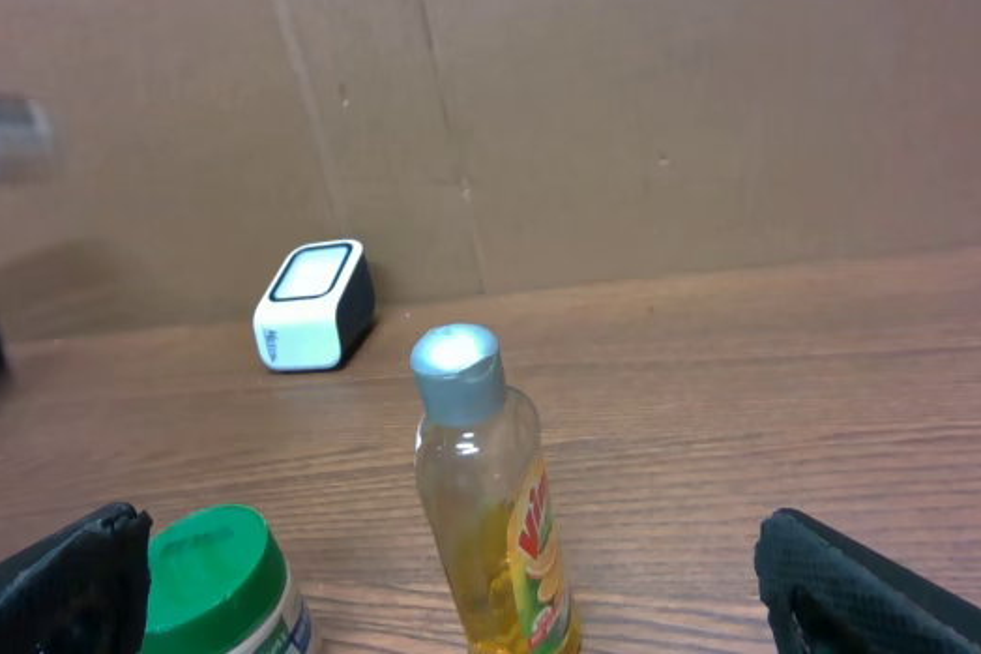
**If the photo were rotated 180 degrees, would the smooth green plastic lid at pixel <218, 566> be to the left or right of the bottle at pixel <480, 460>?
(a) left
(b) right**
(b) right

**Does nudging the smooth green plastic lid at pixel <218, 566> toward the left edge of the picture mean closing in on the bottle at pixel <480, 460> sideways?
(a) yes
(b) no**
(b) no

